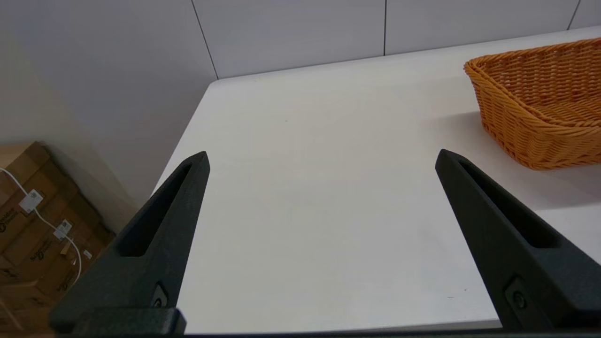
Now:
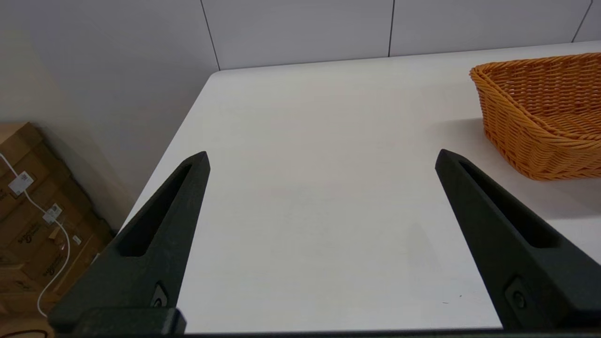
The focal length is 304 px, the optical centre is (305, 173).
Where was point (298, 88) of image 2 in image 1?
[295, 93]
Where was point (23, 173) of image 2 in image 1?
[33, 192]
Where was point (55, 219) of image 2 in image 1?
[66, 235]
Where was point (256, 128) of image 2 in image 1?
[255, 134]
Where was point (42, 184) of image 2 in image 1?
[51, 201]
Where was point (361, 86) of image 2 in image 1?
[358, 86]
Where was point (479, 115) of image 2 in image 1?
[476, 109]
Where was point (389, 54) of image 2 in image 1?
[384, 53]
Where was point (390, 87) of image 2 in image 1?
[386, 85]
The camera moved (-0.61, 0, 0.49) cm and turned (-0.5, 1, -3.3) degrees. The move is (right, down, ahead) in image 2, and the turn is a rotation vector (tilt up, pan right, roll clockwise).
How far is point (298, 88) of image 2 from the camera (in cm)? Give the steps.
Match in image 1: (295, 93)
Lens distortion: small
Without the rotation = (295, 93) rotated by (0.5, -1, 3.3) degrees = (294, 90)
Shift in x = 294 - 298 = -4 px, too small to triangulate
Estimated depth: about 61.3 cm
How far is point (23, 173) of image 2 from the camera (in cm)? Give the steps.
Match in image 1: (33, 192)
Lens distortion: small
Without the rotation = (33, 192) rotated by (0.5, -1, 3.3) degrees = (23, 174)
Shift in y = 174 - 173 = 1 px, too small to triangulate
Estimated depth: about 59.8 cm
